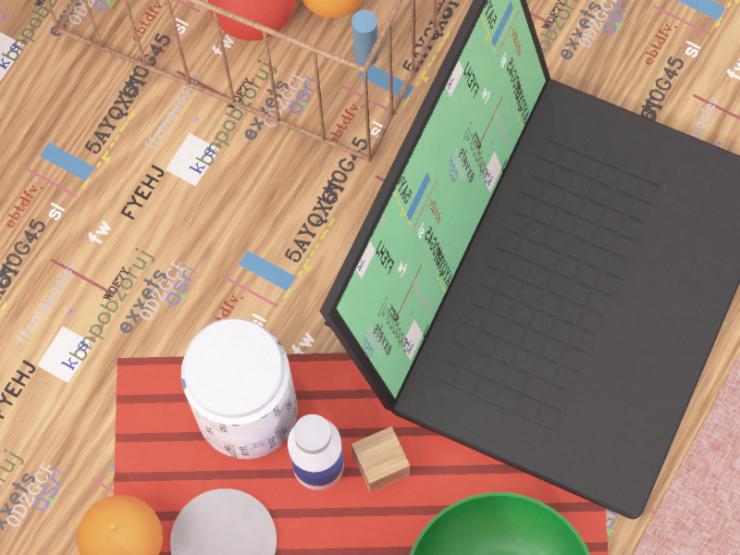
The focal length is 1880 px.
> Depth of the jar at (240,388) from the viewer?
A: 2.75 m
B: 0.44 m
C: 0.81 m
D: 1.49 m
D: 1.49 m
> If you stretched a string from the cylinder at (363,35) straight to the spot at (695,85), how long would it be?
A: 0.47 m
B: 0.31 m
B: 0.31 m
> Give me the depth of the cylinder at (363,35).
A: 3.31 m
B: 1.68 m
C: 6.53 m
B: 1.68 m
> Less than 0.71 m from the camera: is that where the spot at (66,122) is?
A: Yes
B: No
B: No
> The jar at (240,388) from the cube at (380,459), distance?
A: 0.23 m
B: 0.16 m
B: 0.16 m
